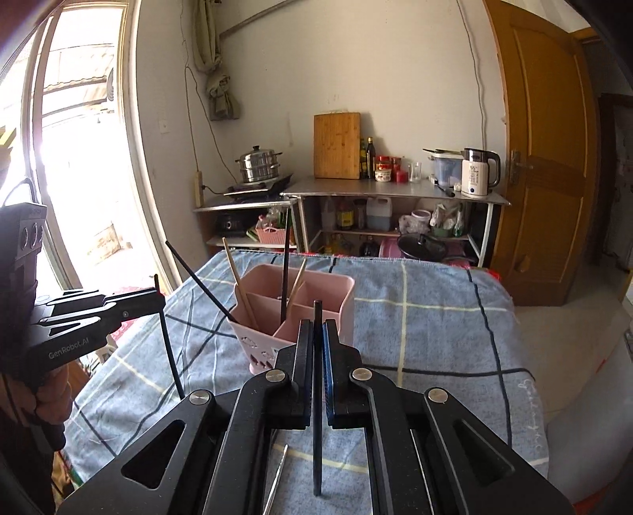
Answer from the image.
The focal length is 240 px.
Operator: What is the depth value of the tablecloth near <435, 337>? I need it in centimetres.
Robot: 34.9 cm
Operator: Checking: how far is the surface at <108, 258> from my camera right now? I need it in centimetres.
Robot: 280.5 cm
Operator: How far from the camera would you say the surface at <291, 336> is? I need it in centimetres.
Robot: 29.9 cm
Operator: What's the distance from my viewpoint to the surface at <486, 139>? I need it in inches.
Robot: 43.4 in
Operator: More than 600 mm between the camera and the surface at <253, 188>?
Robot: yes
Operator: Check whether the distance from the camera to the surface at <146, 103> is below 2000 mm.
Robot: yes
